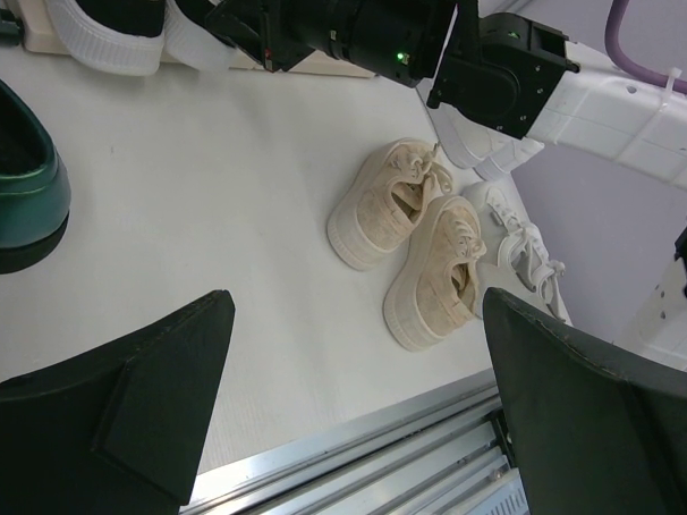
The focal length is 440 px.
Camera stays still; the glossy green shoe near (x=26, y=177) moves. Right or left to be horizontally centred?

right

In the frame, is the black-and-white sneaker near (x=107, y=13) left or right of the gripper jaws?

left

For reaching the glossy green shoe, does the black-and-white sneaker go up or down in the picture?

down

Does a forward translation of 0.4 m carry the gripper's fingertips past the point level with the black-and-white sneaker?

Yes.

